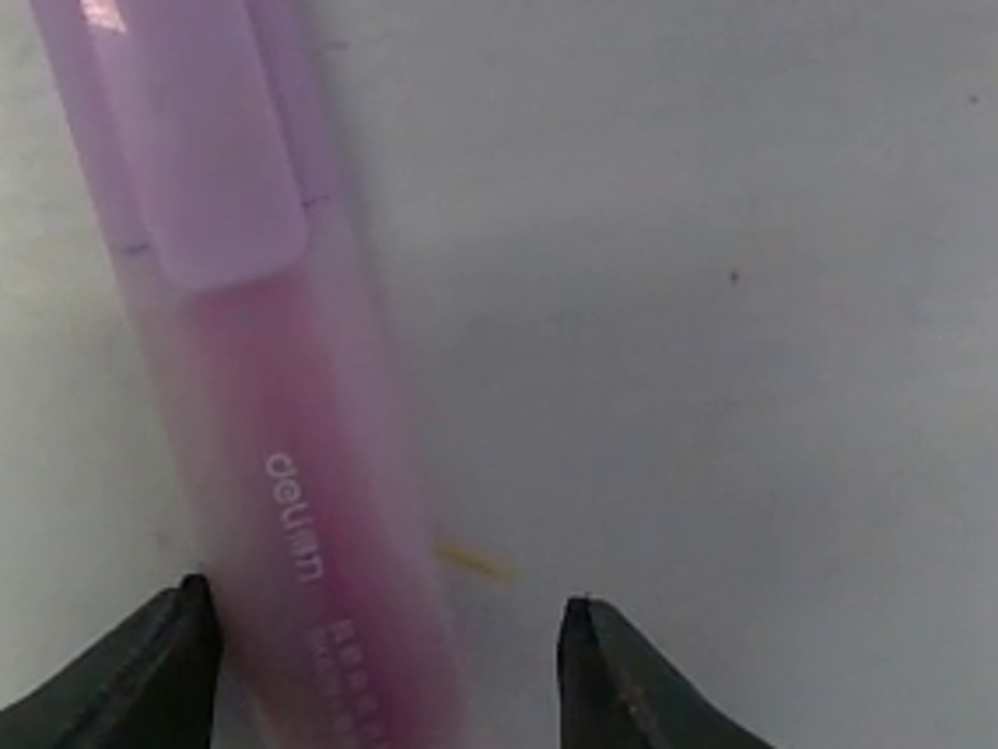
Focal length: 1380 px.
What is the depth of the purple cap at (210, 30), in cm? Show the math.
Real size ≈ 2.4 cm
Endpoints: (55, 73), (295, 8)
Apparent size = √((295 - 55)² + (73 - 8)²) = 249 px
Distance from the camera = focal length × real size / apparent size = 1380 × 2.4 / 249 = 13.3 cm
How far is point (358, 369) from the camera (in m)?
0.145
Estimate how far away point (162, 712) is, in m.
0.126
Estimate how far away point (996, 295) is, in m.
0.160
